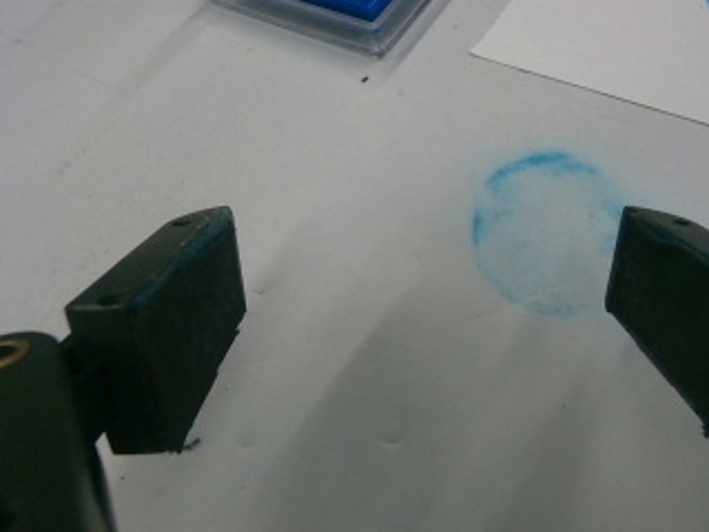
Of the two, the surface at (109, 322) and the surface at (557, 32), the one nearest the camera is the surface at (109, 322).
From the lens, the surface at (213, 455) is about 12.2 cm away.
The depth of the surface at (499, 158) is 13.8 cm.
Of the surface at (222, 236) and the surface at (138, 371), the lower depth value goes to the surface at (138, 371).
The estimated depth of the surface at (284, 260) from the camera is 14.1 cm.
